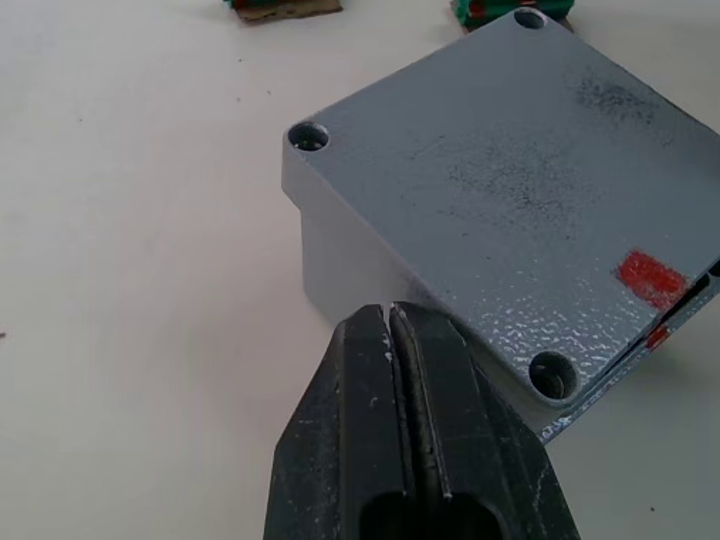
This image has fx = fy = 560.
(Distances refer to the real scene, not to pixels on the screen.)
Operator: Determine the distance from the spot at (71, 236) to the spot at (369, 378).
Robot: From the spot at (71, 236) to the spot at (369, 378) it is 12.0cm.
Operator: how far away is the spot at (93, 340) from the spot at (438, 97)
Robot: Taking depth into account, the spot at (438, 97) and the spot at (93, 340) are 10.3cm apart.
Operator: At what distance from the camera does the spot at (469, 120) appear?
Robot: The spot at (469, 120) appears at a camera distance of 11.9cm.
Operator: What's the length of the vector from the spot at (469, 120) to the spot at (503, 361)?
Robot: A string stretched from the spot at (469, 120) to the spot at (503, 361) would measure 5.4cm.
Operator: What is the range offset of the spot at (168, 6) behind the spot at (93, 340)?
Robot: The extra depth of the spot at (168, 6) over the spot at (93, 340) is 7.8cm.
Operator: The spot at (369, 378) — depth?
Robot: Seen from the camera, the spot at (369, 378) lies at a depth of 7.1cm.
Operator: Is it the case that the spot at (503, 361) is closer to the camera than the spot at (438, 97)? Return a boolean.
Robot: True
